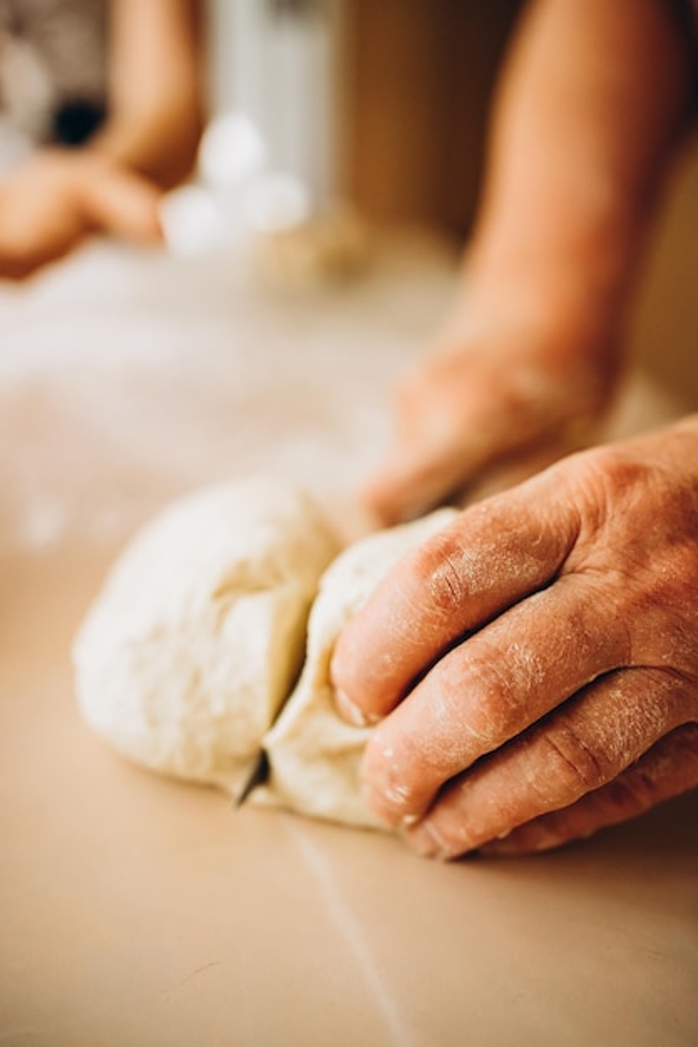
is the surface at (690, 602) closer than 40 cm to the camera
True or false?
true
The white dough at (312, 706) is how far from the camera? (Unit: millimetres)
Depth: 313 mm.
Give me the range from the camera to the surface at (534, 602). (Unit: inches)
I'd estimate 11.2 in.
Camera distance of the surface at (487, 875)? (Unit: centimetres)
I'd estimate 31.0 cm.
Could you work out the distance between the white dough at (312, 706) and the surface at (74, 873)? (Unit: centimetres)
Roughly 7.2 cm.
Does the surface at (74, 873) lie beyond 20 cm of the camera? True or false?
true
